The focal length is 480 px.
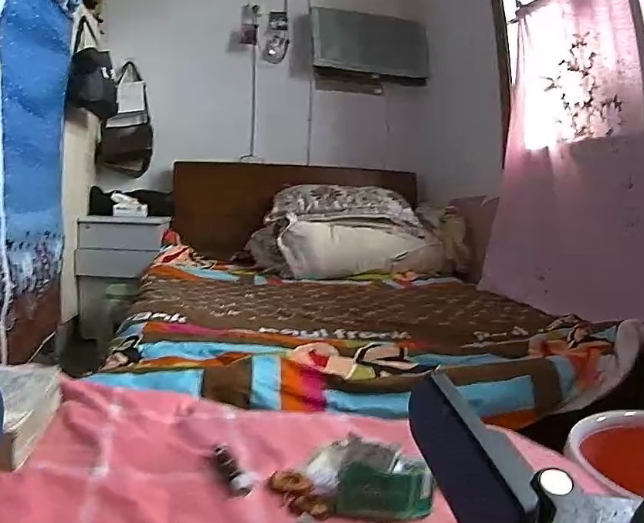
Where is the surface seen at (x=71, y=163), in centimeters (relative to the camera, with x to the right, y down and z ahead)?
(-110.0, -44.6, 187.3)

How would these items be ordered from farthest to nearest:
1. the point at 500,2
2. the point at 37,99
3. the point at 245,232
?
1. the point at 245,232
2. the point at 500,2
3. the point at 37,99

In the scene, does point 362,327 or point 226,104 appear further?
point 226,104

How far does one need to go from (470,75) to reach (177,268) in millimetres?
1741

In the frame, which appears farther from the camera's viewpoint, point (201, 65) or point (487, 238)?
point (201, 65)

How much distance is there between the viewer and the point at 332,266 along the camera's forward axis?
2090mm

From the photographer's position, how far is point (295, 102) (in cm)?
266.4

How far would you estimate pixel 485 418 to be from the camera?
74.0 cm

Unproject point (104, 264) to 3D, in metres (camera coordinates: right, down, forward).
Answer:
(-0.997, 0.015, 2.033)

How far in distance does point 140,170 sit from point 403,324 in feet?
5.915

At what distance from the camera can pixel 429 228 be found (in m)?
2.369

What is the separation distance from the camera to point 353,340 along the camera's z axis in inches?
42.84

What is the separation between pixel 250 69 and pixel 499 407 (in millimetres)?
2380

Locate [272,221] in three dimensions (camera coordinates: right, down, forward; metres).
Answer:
(-0.230, -0.188, 2.200)

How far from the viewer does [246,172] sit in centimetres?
252.3

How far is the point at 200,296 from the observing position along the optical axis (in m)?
1.495

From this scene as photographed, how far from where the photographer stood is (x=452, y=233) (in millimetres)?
2338

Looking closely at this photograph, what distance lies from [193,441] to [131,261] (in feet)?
6.221

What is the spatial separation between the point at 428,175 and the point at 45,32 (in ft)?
7.118

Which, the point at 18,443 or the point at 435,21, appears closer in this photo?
the point at 18,443

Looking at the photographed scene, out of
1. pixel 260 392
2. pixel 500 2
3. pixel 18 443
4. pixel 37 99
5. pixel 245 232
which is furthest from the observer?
pixel 245 232

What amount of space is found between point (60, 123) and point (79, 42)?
0.471 m

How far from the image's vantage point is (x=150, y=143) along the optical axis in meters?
2.421
